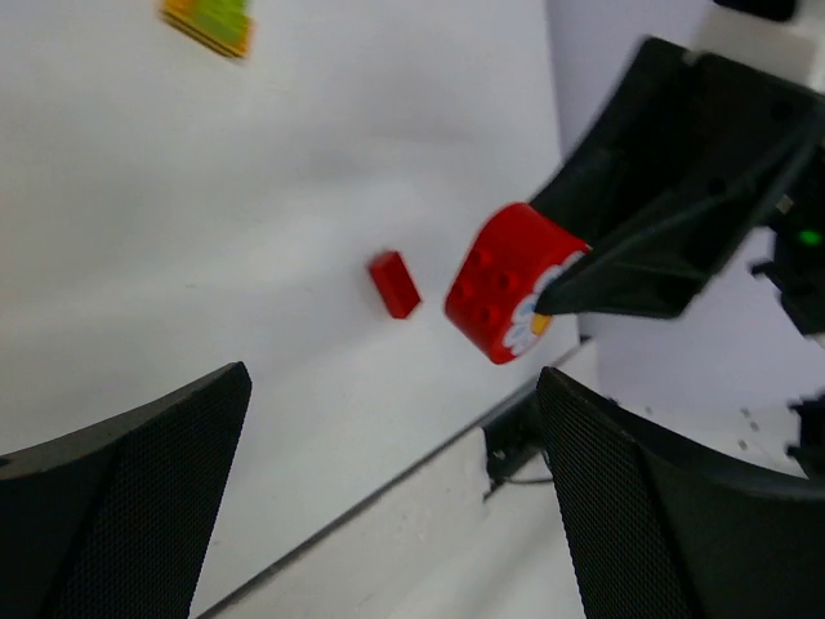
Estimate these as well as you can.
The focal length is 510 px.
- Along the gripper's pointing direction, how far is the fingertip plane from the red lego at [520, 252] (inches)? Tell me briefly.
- About 2.3 inches along the axis.
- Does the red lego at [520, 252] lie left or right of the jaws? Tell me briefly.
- Right, that's it.
